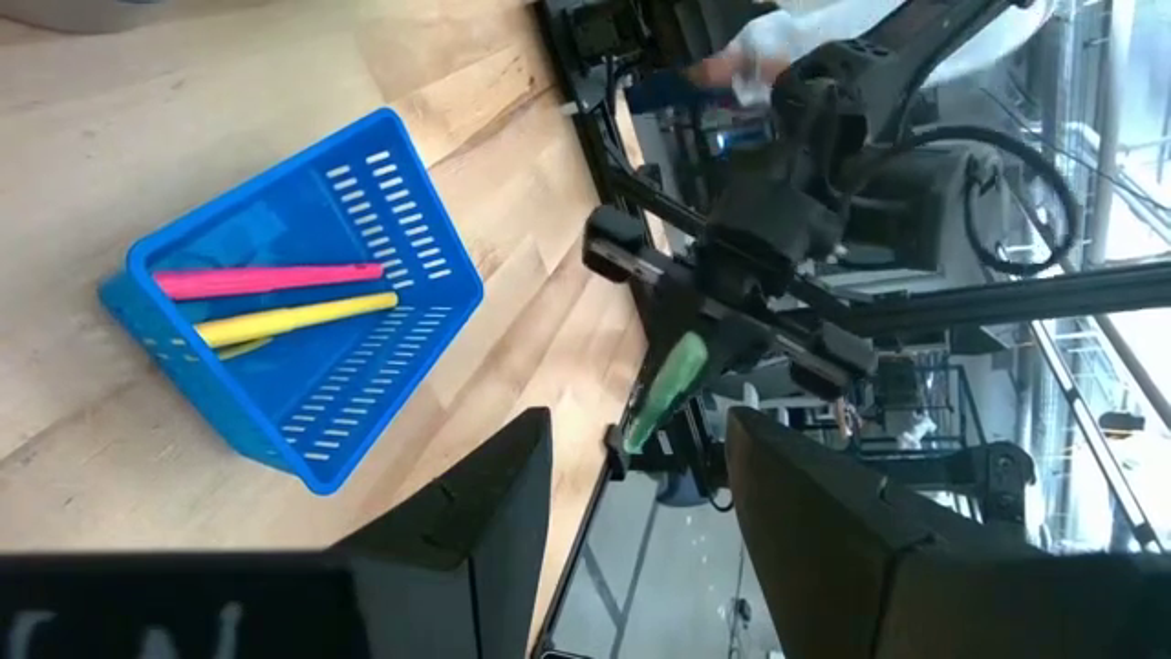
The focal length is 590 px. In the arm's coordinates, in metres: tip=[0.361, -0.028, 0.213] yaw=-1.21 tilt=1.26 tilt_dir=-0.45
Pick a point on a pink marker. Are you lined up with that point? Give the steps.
Pink marker: at (277, 277)
Going straight down, the gripper lands at: (13, 492)
Error right in the picture ~ 0.060 m
Error up in the picture ~ 0.101 m
Picture right, in the arm's axes = (cos(yaw), sin(yaw)) = (cos(-1.21), sin(-1.21)) = (0.353, -0.936)
Picture up, in the arm's axes = (-sin(yaw), cos(yaw)) = (0.936, 0.353)
Move = error right * picture right + error up * picture up = 0.060 * (0.353, -0.936) + 0.101 * (0.936, 0.353) = (0.116, -0.021) m
Goal = tip + move = (0.361, -0.028) + (0.116, -0.021) = (0.477, -0.049) m
Distance to move = sqrt(0.116**2 + (-0.021)**2) = 0.118 m
Lined up (within 0.02 m)? 0.118 >= 0.02, so no
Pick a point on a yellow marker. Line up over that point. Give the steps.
Yellow marker: at (293, 321)
Going straight down, the gripper lands at: (13, 492)
Error right in the picture ~ 0.074 m
Error up in the picture ~ 0.085 m
Picture right, in the arm's axes = (cos(yaw), sin(yaw)) = (cos(-1.21), sin(-1.21)) = (0.353, -0.936)
Picture up, in the arm's axes = (-sin(yaw), cos(yaw)) = (0.936, 0.353)
Move = error right * picture right + error up * picture up = 0.074 * (0.353, -0.936) + 0.085 * (0.936, 0.353) = (0.106, -0.039) m
Goal = tip + move = (0.361, -0.028) + (0.106, -0.039) = (0.467, -0.067) m
Distance to move = sqrt(0.106**2 + (-0.039)**2) = 0.113 m
Already lined up (within 0.02 m)? 0.113 >= 0.02, so no
